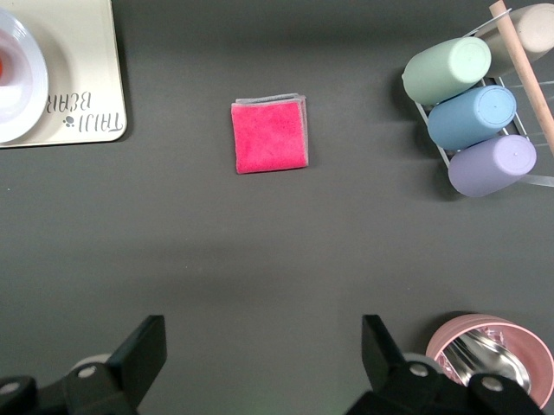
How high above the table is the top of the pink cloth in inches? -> 0.8
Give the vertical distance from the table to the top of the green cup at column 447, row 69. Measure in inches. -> 5.7
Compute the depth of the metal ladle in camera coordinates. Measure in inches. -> 21.6
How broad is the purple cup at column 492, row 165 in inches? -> 2.5
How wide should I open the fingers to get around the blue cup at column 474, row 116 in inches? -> 2.6
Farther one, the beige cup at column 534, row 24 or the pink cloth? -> pink cloth
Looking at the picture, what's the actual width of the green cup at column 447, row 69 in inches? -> 2.6
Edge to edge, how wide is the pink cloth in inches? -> 4.6
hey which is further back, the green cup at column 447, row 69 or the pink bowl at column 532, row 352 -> pink bowl
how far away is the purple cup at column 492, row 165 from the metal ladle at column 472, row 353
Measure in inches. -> 12.8
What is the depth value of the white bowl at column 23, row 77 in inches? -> 22.4
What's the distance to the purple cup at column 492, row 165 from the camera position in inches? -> 16.5
